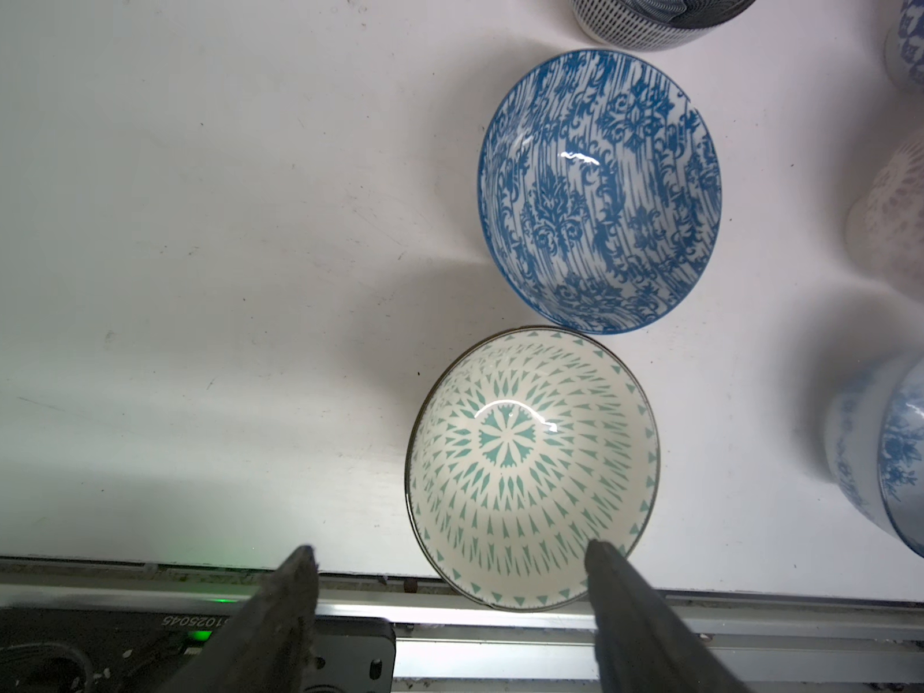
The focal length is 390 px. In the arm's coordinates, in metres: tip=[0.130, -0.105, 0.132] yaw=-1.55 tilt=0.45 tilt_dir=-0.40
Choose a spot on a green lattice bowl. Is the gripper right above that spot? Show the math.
Green lattice bowl: at (535, 451)
Spot straight below the gripper: (426, 458)
Gap right in the picture ~ 0.069 m
Gap up in the picture ~ -0.016 m
Picture right, in the arm's axes = (cos(yaw), sin(yaw)) = (cos(-1.55), sin(-1.55)) = (0.021, -1.000)
Picture up, in the arm's axes = (-sin(yaw), cos(yaw)) = (1.000, 0.021)
Move = gap right * picture right + gap up * picture up = 0.069 * (0.021, -1.000) + (-0.016) * (1.000, 0.021) = (-0.015, -0.069) m
New position = tip + move = (0.130, -0.105) + (-0.015, -0.069) = (0.115, -0.174) m
Distance to move = sqrt((-0.015)**2 + (-0.069)**2) = 0.071 m
Lined up (within 0.02 m)? 0.071 >= 0.02, so no
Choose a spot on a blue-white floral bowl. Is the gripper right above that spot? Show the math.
Blue-white floral bowl: at (600, 181)
Spot straight below the gripper: (426, 458)
Gap right in the picture ~ 0.104 m
Gap up in the picture ~ 0.127 m
Picture right, in the arm's axes = (cos(yaw), sin(yaw)) = (cos(-1.55), sin(-1.55)) = (0.021, -1.000)
Picture up, in the arm's axes = (-sin(yaw), cos(yaw)) = (1.000, 0.021)
Move = gap right * picture right + gap up * picture up = 0.104 * (0.021, -1.000) + 0.127 * (1.000, 0.021) = (0.129, -0.101) m
New position = tip + move = (0.130, -0.105) + (0.129, -0.101) = (0.259, -0.206) m
Distance to move = sqrt(0.129**2 + (-0.101)**2) = 0.164 m
Lined up (within 0.02 m)? 0.164 >= 0.02, so no
